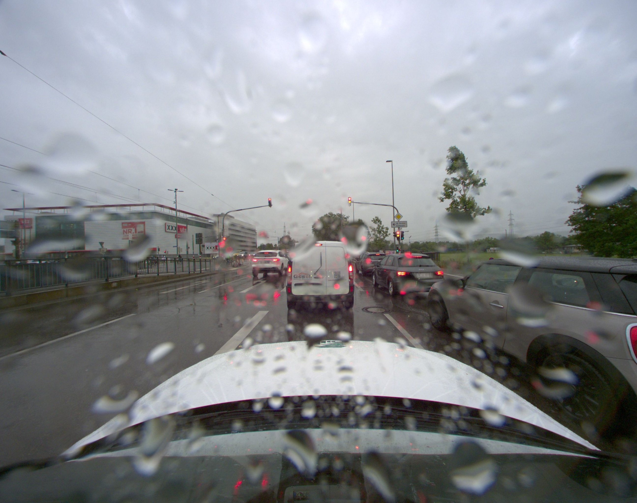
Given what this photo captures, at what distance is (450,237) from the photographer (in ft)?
70.7

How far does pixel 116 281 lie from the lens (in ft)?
31.3

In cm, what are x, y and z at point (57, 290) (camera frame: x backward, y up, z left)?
(-744, -123, 828)

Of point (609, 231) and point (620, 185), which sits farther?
point (609, 231)

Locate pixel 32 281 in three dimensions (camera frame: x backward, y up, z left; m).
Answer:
(-6.91, -0.89, 8.44)

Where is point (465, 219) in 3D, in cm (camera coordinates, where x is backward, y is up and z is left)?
(-1734, 222, -1038)

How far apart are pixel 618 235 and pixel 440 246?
78.2 feet

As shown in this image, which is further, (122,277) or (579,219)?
(579,219)

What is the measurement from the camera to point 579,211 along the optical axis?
31.1m

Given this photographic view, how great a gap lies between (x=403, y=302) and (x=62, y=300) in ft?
34.0

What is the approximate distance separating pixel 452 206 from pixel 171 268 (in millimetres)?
18431

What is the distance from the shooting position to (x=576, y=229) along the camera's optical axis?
100.0 feet

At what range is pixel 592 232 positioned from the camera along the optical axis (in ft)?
101

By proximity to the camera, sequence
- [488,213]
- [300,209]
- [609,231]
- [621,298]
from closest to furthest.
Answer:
[621,298] < [300,209] < [488,213] < [609,231]

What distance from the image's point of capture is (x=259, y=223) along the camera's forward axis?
47.1 ft

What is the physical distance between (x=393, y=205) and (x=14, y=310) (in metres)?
29.5

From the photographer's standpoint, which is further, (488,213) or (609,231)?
(609,231)

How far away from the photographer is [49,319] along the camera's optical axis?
7152mm

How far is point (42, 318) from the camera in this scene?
6945 mm

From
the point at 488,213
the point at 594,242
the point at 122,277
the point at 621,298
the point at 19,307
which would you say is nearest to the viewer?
the point at 621,298

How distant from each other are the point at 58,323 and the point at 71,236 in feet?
55.7

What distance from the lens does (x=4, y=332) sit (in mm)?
6181

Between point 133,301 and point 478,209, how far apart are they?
20.0 metres
